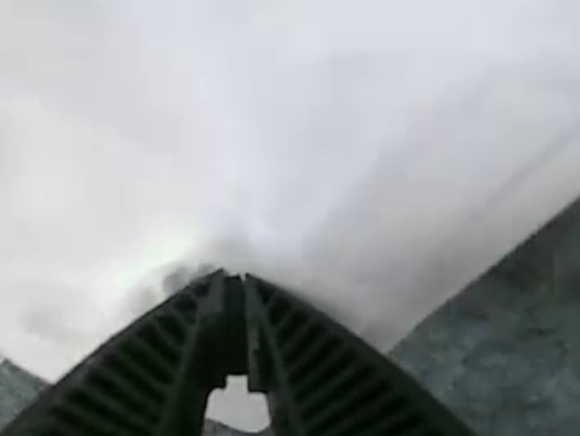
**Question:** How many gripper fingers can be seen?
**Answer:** Two gripper fingers can be seen.

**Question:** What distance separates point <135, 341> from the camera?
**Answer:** 11.2 centimeters.

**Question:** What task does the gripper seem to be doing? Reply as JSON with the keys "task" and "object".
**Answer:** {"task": "handling or picking up cloth", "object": "white cloth-like sheet"}

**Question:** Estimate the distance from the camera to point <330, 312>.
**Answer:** 14.7 centimeters.

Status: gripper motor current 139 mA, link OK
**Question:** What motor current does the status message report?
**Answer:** The status message reports a gripper motor current of 139 mA.

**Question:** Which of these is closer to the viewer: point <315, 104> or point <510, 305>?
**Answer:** Point <315, 104>.

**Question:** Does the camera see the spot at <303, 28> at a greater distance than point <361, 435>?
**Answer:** Yes.

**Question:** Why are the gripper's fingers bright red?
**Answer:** They aren't red; they're black.

